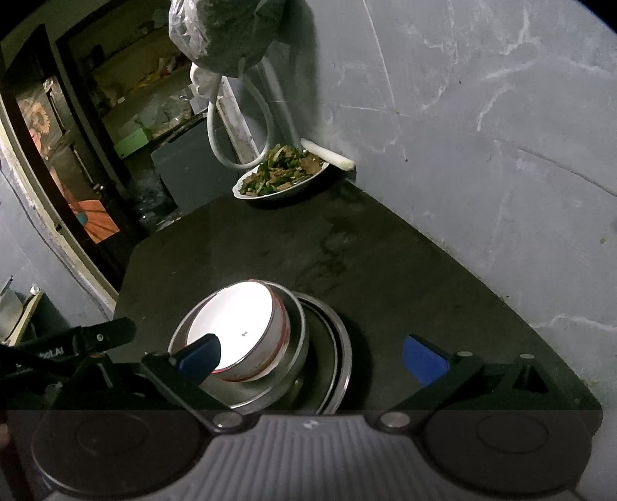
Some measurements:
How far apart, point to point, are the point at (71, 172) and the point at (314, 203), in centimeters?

165.7 cm

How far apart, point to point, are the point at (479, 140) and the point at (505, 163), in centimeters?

3.1 cm

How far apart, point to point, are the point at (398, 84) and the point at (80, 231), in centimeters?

110.4 cm

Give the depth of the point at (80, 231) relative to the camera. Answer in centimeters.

81.6 cm, roughly.

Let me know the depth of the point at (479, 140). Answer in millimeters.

Approximately 193 mm.

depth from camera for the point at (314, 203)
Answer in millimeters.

It's about 487 mm away.

